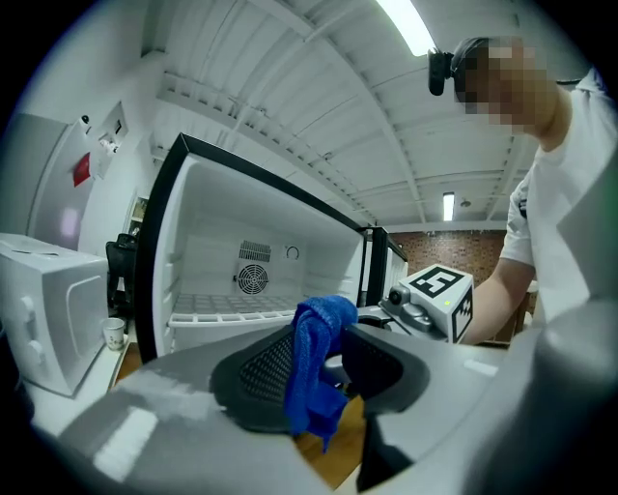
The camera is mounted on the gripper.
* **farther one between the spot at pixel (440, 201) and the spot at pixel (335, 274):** The spot at pixel (440, 201)
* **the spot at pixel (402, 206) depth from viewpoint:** 10.2 ft
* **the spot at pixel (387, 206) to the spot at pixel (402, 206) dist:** 1.1 ft
